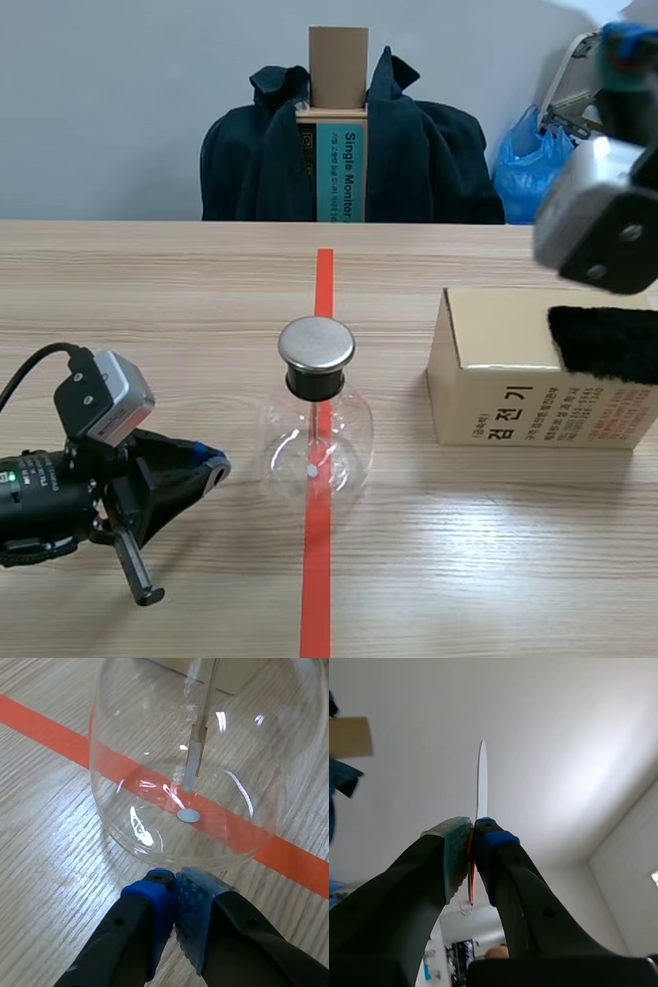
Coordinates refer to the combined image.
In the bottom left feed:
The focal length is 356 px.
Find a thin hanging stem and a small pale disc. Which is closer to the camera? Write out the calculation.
Thin hanging stem: at (197, 735), depth ≈ 21.8 cm
Small pale disc: at (190, 815), depth ≈ 18.8 cm
Compare the depths: 18.8 < 21.8
Closer: small pale disc
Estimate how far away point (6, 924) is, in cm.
15.7
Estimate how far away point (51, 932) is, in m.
0.156
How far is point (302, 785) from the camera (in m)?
0.202
